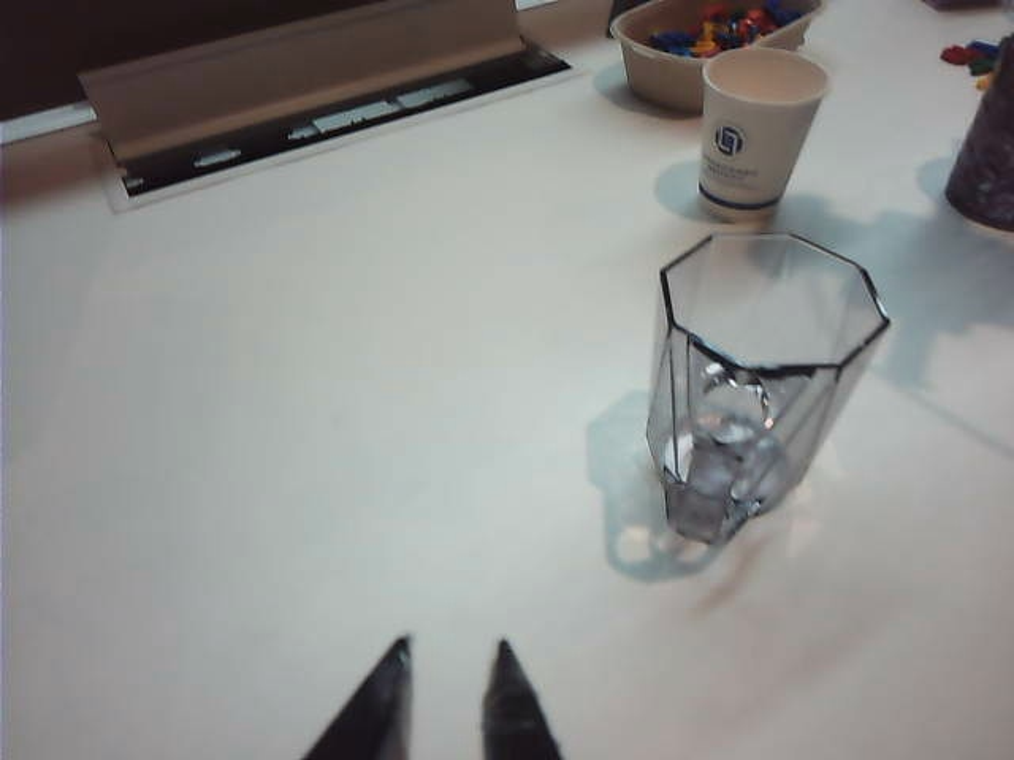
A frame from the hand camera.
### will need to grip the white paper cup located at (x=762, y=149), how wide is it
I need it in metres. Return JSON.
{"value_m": 0.058}

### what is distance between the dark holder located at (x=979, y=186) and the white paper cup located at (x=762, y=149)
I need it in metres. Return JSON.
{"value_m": 0.146}

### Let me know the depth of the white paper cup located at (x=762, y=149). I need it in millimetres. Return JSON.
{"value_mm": 419}

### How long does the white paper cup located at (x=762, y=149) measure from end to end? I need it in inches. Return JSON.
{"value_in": 3.9}

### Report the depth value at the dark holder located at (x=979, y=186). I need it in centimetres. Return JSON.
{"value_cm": 44.6}

